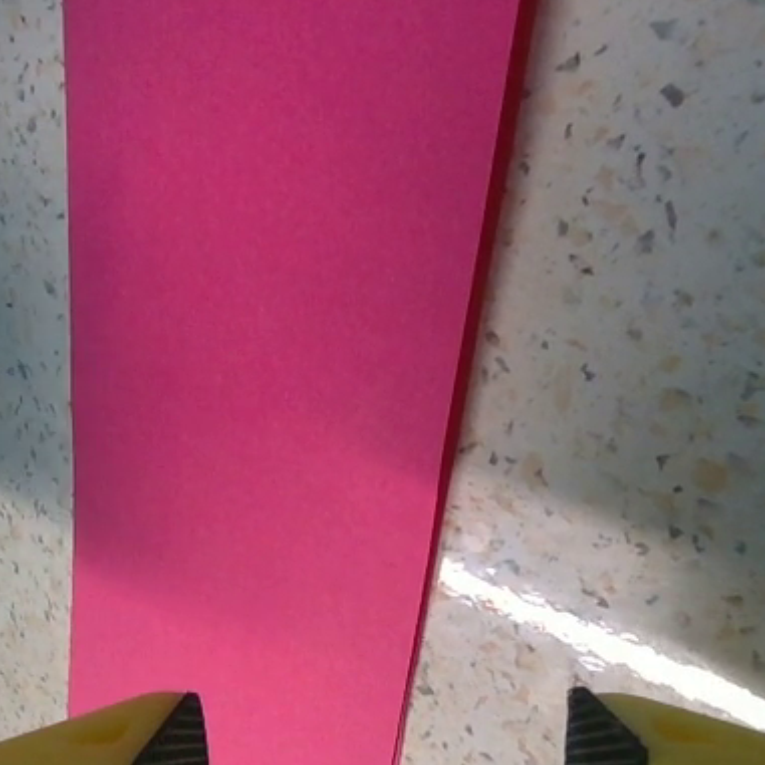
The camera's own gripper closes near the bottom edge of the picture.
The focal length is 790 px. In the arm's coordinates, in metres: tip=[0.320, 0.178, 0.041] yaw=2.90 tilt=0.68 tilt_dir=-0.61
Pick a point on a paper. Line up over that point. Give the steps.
Paper: at (276, 352)
Spot straight below the gripper: (522, 626)
Offset right in the image: about -0.049 m
Offset up in the image: about 0.039 m
Image right, in the arm's axes = (cos(yaw), sin(yaw)) = (cos(2.90), sin(2.90)) = (-0.971, 0.239)
Image up, in the arm's axes = (-sin(yaw), cos(yaw)) = (-0.239, -0.971)
Move = offset right * image right + offset up * image up = -0.049 * (-0.971, 0.239) + 0.039 * (-0.239, -0.971) = (0.038, -0.050) m
Goal = tip + move = (0.320, 0.178) + (0.038, -0.050) = (0.358, 0.128) m
Length of the move = sqrt(0.038^2 + (-0.050)^2) = 0.063 m
Lined up to begin with (within 0.02 m)? 0.063 >= 0.02, so no
